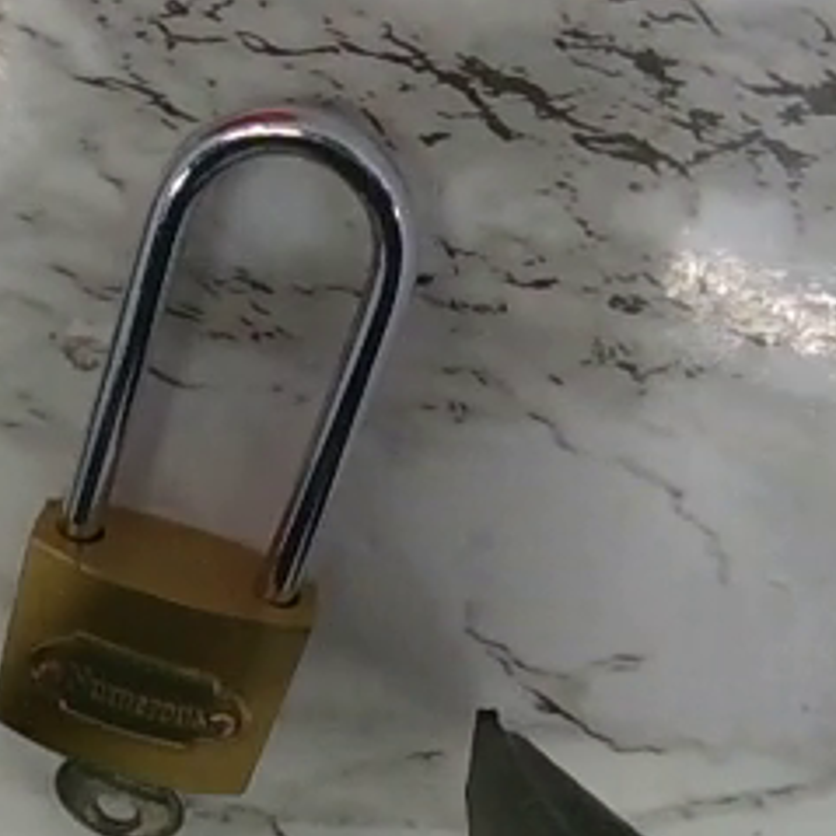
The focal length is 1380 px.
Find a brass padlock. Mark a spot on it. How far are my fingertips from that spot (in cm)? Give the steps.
Where the fingertips would meet: pixel (222, 759), depth ≈ 14.9 cm
Brass padlock: pixel (155, 638), depth ≈ 13.9 cm
Ahead = object depth - fingertip depth = 13.9 - 14.9 = -1.0 cm
Right of the fingertips ≈ -0.6 cm
Down from the fingertips ≈ -1.3 cm
Total distance = √(ahead² + right² + down²) = √((-1.0)² + (-0.6)² + (-1.3)²) = 1.7 cm
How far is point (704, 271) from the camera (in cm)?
12.4
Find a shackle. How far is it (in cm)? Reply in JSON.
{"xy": [295, 131], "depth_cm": 11.7}
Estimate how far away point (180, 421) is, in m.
0.137
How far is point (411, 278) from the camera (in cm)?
12.3
